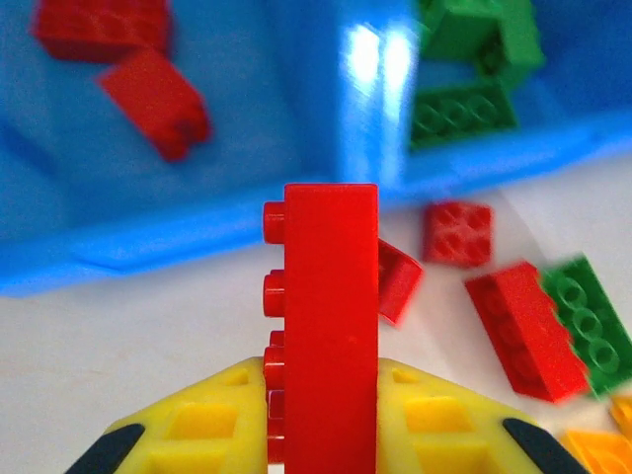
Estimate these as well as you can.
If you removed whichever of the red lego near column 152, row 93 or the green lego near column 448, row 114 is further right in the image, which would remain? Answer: The red lego
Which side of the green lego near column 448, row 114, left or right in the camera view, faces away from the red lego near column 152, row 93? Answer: Right
